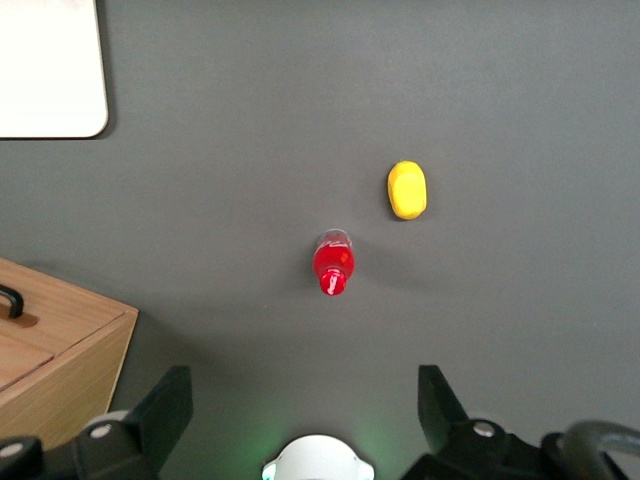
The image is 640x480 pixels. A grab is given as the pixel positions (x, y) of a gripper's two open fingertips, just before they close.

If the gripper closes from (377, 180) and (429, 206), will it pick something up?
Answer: Yes

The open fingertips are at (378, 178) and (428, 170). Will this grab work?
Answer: Yes

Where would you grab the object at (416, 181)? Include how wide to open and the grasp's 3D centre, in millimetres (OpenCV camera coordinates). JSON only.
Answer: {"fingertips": [[380, 192], [428, 185]], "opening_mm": 70, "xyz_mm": [115, -73, 556]}

